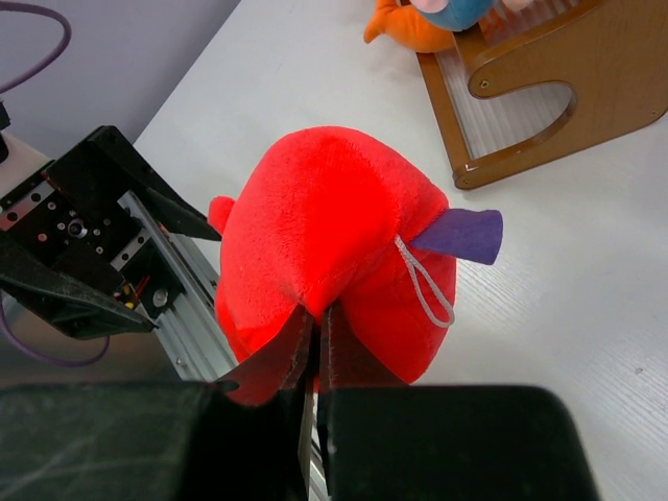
**Question:** The purple tag stays where it is. Does the red toy need to be moved left or right to reach it?
**Answer:** right

**Question:** Does the purple tag come in wider than 2 inches? Return a boolean.
**Answer:** false

